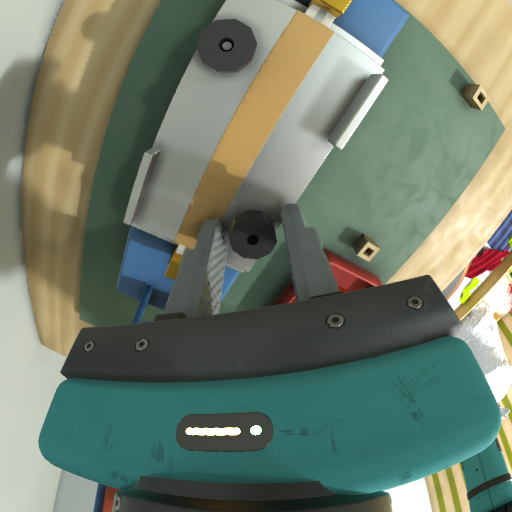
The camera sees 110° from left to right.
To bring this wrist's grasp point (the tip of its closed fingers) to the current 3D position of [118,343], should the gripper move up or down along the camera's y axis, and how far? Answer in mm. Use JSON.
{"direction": "down", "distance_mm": 42}

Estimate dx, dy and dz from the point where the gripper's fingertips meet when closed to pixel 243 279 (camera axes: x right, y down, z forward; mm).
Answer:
(-11, 41, 119)

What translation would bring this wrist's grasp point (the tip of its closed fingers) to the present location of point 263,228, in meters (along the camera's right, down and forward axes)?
(0.006, 0.003, -0.015)

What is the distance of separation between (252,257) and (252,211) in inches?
1.01

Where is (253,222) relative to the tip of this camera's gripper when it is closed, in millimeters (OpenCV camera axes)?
(1, 0, -17)

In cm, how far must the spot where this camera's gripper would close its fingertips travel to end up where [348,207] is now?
11.4

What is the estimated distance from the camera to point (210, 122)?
0.122 metres

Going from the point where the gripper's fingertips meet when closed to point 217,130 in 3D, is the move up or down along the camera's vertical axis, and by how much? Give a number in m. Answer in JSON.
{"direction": "up", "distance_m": 0.047}

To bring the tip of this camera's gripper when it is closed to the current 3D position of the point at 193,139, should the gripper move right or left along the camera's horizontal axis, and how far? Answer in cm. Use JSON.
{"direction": "left", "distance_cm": 3.1}

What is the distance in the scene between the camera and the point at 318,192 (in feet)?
0.709

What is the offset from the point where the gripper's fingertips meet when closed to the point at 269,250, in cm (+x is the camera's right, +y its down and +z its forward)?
(0.9, 1.4, -0.7)

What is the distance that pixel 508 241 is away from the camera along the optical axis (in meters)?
1.217

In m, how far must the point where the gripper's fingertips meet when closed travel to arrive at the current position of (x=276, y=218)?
0.015

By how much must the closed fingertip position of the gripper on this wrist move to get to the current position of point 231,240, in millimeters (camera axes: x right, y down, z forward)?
(-11, 9, -11)

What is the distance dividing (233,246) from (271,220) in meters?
0.025

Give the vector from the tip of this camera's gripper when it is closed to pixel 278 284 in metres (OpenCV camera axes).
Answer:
(0.025, 0.047, 0.124)

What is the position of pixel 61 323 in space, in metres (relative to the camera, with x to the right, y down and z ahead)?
(-0.317, 0.110, 0.343)

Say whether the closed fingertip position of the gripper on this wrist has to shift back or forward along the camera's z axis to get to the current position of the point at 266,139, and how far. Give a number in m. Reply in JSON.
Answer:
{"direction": "back", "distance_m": 0.025}

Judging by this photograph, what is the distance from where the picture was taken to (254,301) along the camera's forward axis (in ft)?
0.951

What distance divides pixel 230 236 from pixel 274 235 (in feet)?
0.076
